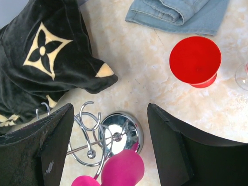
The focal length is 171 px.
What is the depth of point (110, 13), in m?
0.590
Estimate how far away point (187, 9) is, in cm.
42.6
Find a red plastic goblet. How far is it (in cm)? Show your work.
Position in the image: (195, 60)
Edges: (171, 52), (218, 68)
Size in the image = sqrt((218 - 171)^2 + (68 - 52)^2) = 50 px
Actual size: about 8.2 cm
Depth = focal length * actual size / size in the image = 171 * 8.2 / 50 = 28.0 cm
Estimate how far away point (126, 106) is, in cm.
52.2
